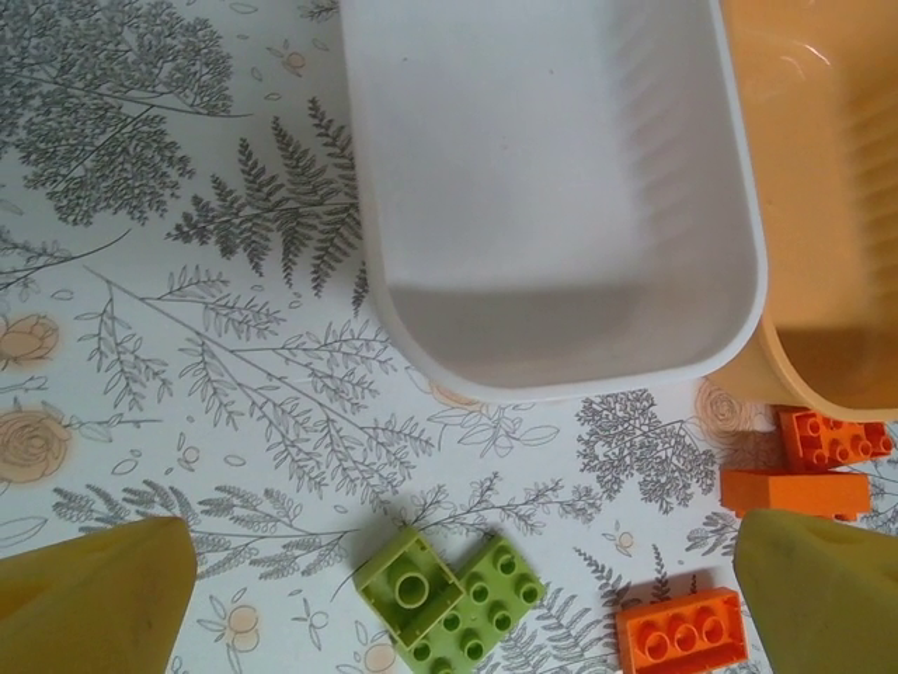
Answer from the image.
If the robot shifts sideways to the camera's left, does it go away from or toward the orange brick near (688,635)?
Away from
If a laser pointer's dot moved from the lime green brick near (410,589) to the orange brick near (688,635) on a screen displaying this picture, would it travel right or left?
Right
